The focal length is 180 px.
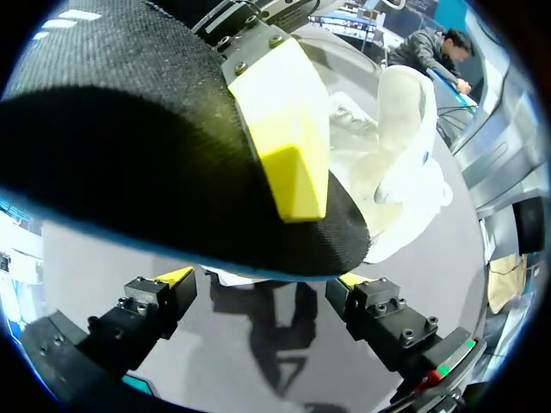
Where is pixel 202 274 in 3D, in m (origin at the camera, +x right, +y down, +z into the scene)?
(-0.067, 0.068, 0.165)

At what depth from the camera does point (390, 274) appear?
160 mm

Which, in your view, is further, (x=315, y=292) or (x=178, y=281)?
(x=315, y=292)

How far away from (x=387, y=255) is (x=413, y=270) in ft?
0.164

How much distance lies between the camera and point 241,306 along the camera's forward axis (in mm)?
154

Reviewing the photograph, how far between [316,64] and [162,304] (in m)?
0.449

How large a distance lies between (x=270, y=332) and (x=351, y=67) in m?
0.519

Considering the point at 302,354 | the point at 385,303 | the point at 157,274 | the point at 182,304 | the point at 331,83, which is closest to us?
the point at 385,303

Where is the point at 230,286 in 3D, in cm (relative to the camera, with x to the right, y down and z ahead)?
(-3.8, 7.7, 16.1)

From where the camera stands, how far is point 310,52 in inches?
12.87

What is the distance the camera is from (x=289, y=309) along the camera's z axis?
0.502 feet

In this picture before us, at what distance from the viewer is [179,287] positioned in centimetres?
7.9

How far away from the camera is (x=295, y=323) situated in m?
0.147

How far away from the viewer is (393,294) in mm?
62

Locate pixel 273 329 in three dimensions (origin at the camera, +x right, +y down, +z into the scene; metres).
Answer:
(0.003, 0.118, 0.146)

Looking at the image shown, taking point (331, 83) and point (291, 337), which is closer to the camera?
point (291, 337)

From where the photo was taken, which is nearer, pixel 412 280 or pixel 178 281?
pixel 178 281

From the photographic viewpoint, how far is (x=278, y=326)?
147mm

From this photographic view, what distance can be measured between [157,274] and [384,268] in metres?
0.249

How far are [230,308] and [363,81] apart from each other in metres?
0.458

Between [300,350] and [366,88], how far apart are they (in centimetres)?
43.9

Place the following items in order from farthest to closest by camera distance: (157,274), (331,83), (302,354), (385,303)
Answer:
(331,83) → (157,274) → (302,354) → (385,303)

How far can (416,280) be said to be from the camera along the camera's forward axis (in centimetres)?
15.4
